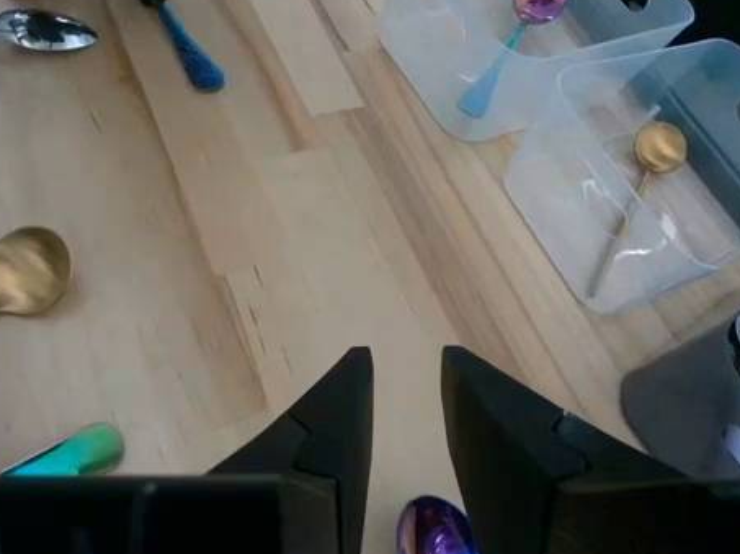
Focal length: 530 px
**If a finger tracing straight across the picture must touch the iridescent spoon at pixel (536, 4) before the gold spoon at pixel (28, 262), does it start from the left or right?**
Right.

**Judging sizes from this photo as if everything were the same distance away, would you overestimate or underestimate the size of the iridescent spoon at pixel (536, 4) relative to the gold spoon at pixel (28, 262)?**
Underestimate.

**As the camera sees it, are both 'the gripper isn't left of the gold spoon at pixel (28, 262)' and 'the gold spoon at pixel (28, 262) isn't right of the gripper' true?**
Yes.

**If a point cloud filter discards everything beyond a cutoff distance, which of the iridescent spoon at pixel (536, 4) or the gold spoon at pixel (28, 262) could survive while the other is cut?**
The gold spoon.

